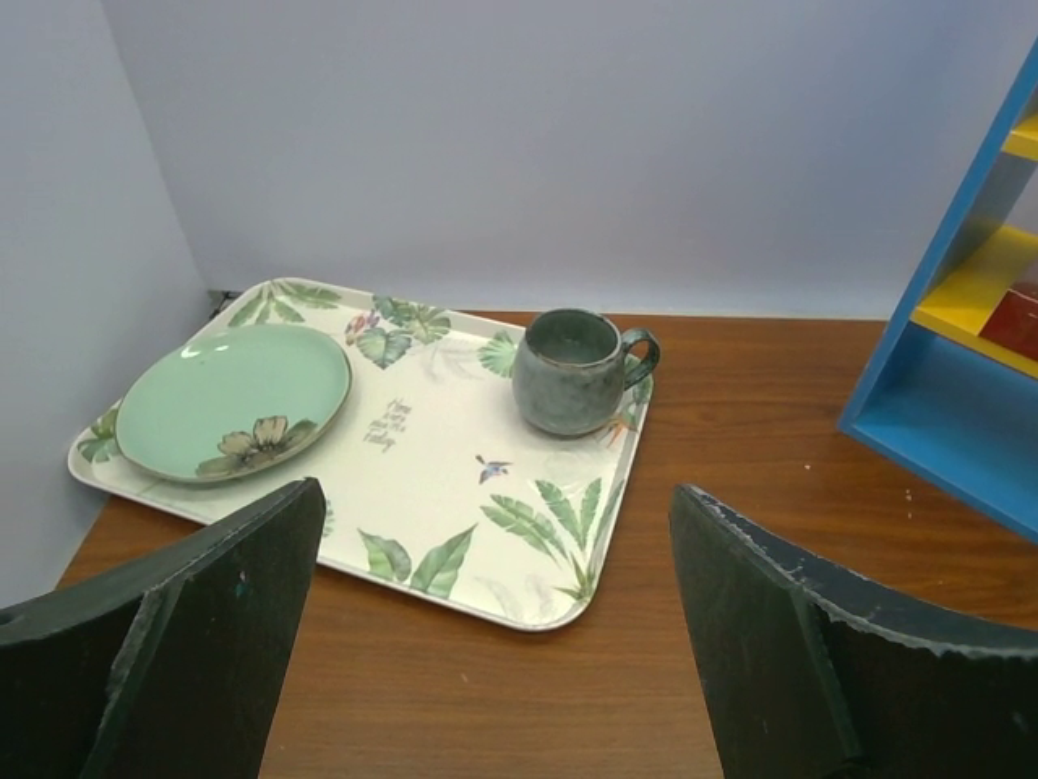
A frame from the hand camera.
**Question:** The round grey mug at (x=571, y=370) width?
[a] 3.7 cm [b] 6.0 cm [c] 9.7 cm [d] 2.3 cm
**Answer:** [c]

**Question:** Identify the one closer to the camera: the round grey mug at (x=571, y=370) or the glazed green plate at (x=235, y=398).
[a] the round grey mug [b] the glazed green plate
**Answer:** [a]

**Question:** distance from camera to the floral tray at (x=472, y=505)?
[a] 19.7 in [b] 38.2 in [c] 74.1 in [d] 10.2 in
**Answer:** [a]

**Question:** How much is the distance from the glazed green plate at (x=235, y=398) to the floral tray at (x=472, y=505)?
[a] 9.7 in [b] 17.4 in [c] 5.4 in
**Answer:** [a]

